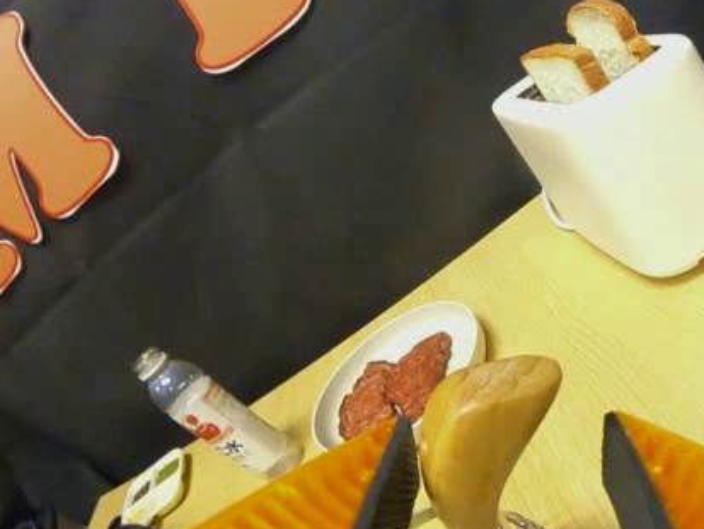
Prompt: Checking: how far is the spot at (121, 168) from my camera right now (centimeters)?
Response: Around 60.6 cm.

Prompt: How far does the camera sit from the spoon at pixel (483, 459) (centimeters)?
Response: Around 10.5 cm.

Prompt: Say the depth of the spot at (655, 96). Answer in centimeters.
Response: Around 24.3 cm.

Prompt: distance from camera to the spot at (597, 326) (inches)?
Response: Around 13.3 in.

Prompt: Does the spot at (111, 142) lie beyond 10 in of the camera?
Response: Yes.

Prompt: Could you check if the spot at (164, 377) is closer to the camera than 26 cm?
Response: No.

